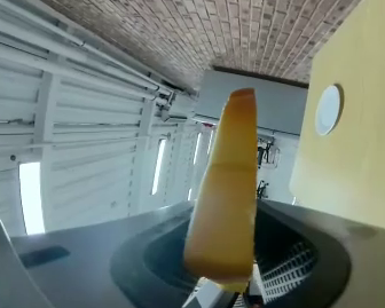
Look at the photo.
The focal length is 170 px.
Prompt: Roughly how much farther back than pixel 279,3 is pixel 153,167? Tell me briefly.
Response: About 3790 millimeters further away.

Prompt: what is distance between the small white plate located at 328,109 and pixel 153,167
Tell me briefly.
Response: 4169 millimeters or so.

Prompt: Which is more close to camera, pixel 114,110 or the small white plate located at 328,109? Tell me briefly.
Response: The small white plate located at 328,109, I think.

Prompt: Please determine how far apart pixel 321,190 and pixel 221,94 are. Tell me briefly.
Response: About 1480 millimeters apart.

